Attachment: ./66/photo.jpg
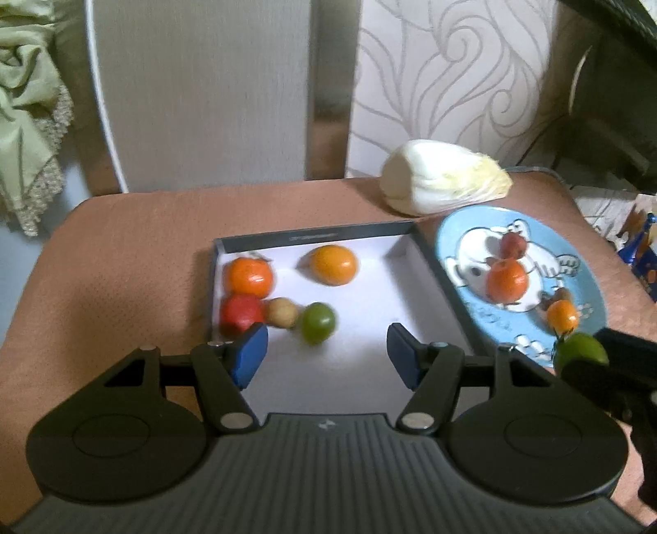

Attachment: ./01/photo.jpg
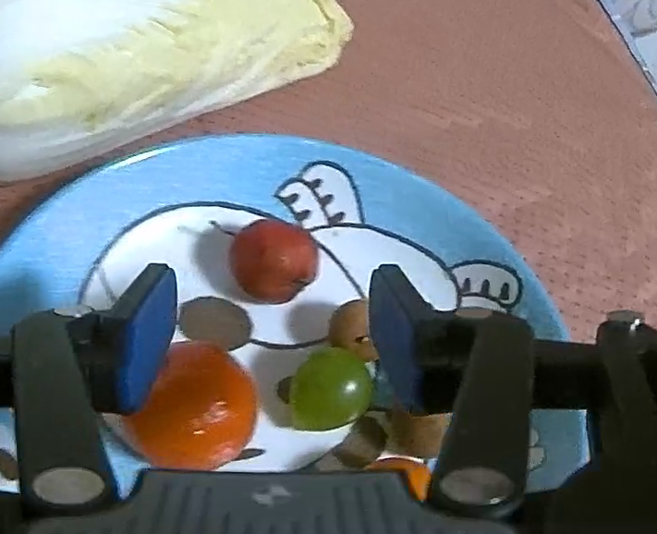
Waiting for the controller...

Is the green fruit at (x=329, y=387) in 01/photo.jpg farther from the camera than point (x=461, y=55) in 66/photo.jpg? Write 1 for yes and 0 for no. 0
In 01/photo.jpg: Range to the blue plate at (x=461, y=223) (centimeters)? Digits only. 25.5
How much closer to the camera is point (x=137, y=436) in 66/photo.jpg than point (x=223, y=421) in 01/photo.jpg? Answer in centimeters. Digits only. 14.2
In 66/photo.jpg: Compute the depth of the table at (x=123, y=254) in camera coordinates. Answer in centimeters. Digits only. 26.1
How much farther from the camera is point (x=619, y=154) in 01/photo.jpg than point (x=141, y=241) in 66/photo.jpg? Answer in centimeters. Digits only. 6.5
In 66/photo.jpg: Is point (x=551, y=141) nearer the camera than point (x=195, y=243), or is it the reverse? point (x=195, y=243)
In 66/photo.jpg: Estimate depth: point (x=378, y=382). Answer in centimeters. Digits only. 19.1
